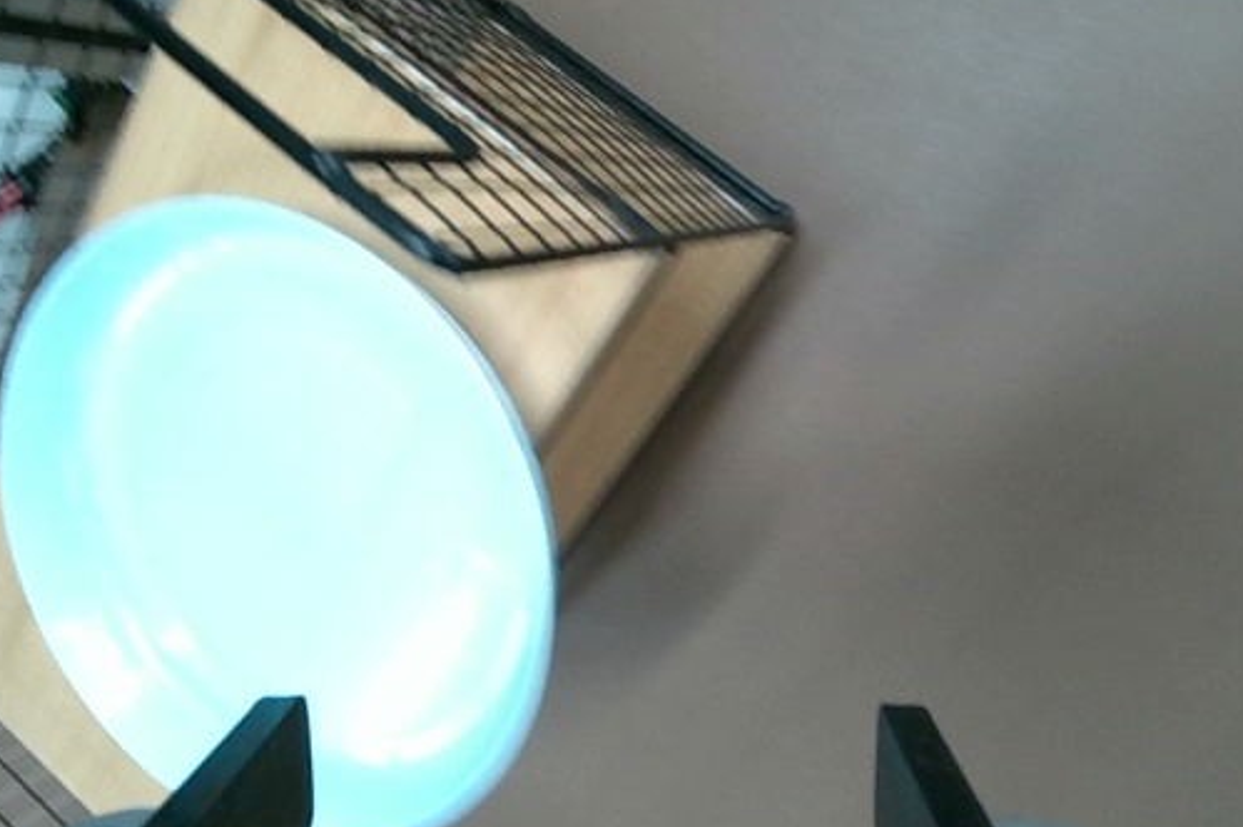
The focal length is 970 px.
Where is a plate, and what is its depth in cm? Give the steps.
Pixel: (270, 482)
Edge pixels: (104, 230), (456, 818)
Size in the image = sqrt((456 - 104)**2 + (818 - 230)**2) = 685 px
Physical size ~ 18.4 cm
Distance from the camera = focal length * physical size / size in the image = 970 * 18.4 / 685 = 26.1 cm
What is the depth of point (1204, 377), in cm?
34.2
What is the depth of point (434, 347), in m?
0.24
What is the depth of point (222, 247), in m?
0.26
